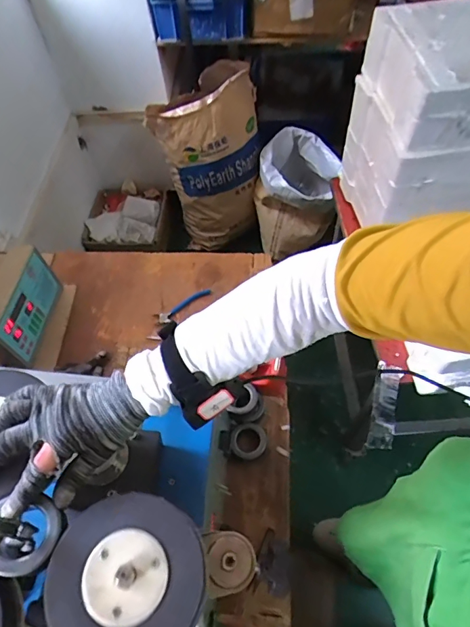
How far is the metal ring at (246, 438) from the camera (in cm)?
83.2
